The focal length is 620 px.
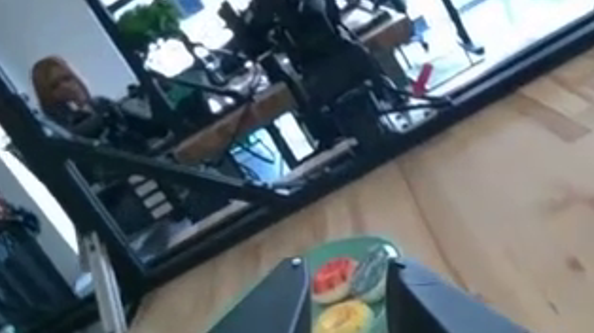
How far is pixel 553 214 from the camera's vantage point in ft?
1.499

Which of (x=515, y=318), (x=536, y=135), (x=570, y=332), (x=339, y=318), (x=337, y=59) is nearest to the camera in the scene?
(x=570, y=332)

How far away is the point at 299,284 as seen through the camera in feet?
0.303

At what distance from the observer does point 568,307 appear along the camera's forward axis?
36.2cm

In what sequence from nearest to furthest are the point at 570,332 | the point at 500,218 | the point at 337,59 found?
the point at 570,332
the point at 500,218
the point at 337,59

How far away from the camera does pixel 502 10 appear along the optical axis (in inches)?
146.63

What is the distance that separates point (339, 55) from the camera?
717mm

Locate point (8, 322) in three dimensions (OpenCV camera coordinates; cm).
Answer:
(-41.4, 22.5, 87.6)

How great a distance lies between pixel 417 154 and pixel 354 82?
11.3 cm

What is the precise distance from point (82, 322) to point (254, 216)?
291 millimetres

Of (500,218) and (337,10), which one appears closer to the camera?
(500,218)

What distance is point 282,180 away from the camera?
79.0cm

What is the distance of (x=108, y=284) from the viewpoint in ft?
2.461

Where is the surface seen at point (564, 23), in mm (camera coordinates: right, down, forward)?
(340, -181, 786)

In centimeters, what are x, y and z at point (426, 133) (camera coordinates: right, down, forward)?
(15.8, -4.0, 75.2)

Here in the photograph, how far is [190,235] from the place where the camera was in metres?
0.850

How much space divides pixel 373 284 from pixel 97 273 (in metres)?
0.424

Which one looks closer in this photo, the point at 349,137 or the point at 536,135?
the point at 536,135

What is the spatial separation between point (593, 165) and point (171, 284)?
0.520m

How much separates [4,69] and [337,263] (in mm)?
477

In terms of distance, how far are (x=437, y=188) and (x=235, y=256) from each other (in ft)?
0.895

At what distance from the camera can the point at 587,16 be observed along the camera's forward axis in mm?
762

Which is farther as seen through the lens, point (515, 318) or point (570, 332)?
point (515, 318)
